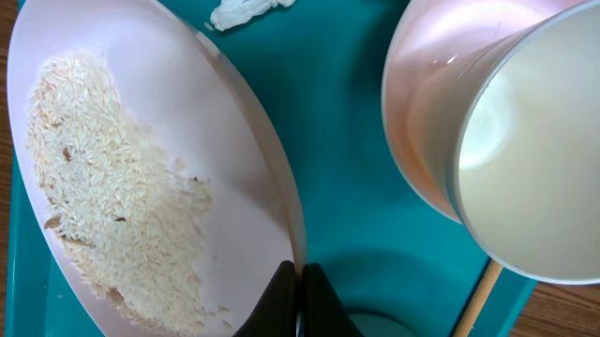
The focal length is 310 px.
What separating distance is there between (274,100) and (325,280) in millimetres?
113

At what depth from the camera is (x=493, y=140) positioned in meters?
0.155

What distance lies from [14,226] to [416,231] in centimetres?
23.5

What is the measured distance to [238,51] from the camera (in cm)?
16.4

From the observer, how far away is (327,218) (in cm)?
18.3

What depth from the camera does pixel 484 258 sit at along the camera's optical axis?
0.595ft

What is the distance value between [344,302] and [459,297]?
0.072 metres

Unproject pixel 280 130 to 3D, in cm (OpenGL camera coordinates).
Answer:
(-1.2, 2.2, -17.2)

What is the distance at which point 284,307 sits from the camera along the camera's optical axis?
6.5 centimetres

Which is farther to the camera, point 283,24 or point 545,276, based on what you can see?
point 283,24

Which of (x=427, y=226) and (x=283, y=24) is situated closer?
(x=283, y=24)

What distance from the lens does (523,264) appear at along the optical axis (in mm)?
89

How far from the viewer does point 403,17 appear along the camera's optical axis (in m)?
0.135

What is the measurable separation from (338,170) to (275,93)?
56 mm

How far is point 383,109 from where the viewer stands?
0.483 ft

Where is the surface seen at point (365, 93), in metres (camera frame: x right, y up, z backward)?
(0.034, 0.041, -0.164)

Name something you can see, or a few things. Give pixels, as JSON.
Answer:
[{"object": "plate", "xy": [234, 140]}]

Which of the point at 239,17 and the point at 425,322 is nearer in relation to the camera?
the point at 239,17
